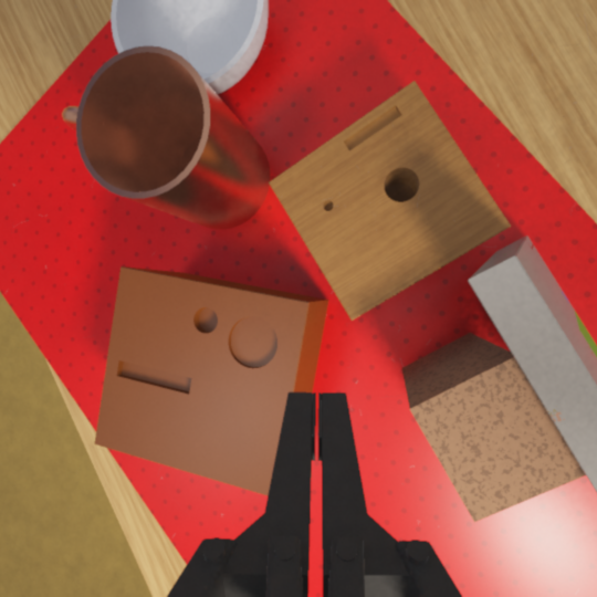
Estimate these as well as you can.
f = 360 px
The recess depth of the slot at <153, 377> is 4 millimetres.
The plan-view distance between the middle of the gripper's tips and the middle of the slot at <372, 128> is 130 millimetres.
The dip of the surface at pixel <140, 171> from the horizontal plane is 90°.
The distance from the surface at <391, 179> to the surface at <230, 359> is 136 millimetres.
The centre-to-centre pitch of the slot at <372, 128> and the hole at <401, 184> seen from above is 35 millimetres.
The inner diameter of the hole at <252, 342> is 27 millimetres.
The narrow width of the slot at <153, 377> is 9 millimetres.
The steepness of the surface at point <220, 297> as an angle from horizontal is 0°.
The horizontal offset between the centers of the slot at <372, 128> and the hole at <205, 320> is 136 millimetres.
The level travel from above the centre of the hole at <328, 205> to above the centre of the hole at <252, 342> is 83 millimetres.
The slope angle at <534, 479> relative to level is 0°.
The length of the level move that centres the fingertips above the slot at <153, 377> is 103 millimetres.
